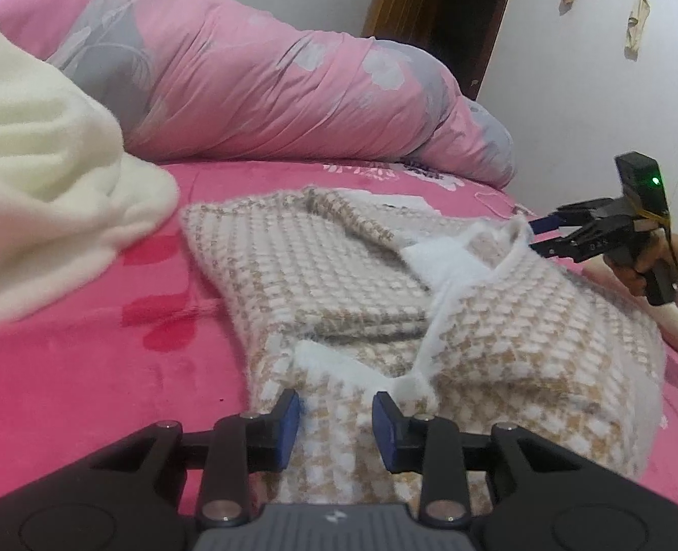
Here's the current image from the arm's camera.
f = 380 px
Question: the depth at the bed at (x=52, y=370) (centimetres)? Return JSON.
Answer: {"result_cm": 15.1}

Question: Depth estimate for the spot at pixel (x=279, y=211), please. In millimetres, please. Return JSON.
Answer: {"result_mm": 341}

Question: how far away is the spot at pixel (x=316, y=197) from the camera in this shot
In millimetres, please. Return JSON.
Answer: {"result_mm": 372}

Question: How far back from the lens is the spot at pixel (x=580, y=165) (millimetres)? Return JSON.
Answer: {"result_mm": 1419}

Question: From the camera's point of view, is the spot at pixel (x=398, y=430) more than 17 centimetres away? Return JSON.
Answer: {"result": false}

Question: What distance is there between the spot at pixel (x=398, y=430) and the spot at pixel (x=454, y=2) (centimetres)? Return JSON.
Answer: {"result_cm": 281.7}

